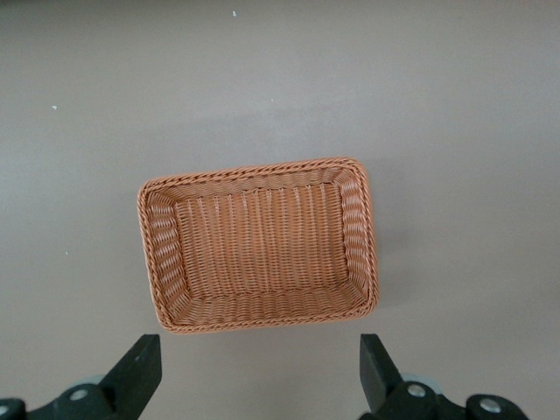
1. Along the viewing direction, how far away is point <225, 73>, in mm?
around 535 mm
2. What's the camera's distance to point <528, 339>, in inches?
around 22.3 in
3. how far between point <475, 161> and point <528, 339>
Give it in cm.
around 31.6 cm
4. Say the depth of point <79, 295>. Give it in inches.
around 23.0 in
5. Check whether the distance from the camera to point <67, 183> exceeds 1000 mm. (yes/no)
no
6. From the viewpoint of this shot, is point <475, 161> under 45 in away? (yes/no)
yes
